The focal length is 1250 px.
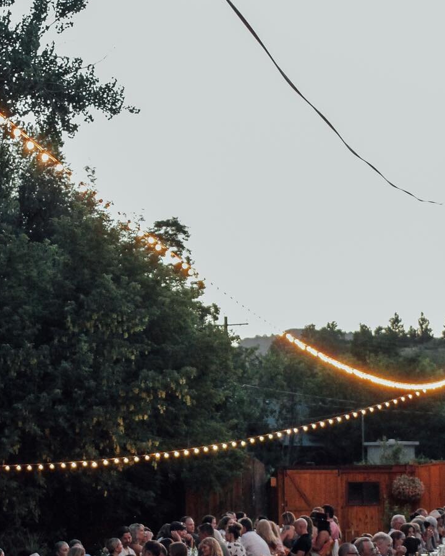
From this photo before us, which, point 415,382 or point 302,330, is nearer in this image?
point 415,382

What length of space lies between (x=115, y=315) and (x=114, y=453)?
2807 millimetres

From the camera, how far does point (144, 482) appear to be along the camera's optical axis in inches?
1107

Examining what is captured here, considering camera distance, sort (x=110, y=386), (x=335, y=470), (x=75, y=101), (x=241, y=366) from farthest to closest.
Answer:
(x=241, y=366) → (x=335, y=470) → (x=110, y=386) → (x=75, y=101)

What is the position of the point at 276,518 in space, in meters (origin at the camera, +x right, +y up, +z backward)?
(1.32, -5.84, -29.99)

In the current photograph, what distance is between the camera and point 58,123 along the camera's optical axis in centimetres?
1910

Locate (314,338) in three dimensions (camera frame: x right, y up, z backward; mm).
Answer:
(5343, -3489, -72263)

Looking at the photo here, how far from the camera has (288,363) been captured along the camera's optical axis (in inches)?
2284

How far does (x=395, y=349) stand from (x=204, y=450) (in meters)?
42.1

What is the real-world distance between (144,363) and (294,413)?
3048 cm

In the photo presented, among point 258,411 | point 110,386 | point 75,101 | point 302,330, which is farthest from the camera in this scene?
point 302,330

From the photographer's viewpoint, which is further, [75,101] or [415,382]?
[415,382]

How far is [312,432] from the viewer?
5414 centimetres

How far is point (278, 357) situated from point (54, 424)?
109 ft

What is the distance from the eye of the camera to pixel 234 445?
25292 millimetres

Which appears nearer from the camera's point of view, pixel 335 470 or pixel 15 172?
pixel 15 172

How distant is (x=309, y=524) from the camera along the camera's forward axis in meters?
20.7

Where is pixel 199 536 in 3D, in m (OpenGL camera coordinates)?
(-0.31, -3.61, -17.23)

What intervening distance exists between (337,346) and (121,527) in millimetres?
47446

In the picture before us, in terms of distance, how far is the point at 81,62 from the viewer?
1908cm

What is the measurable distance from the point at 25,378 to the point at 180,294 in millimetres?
5272

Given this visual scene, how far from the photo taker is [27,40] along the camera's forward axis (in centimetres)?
1826

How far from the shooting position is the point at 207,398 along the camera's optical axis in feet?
90.6
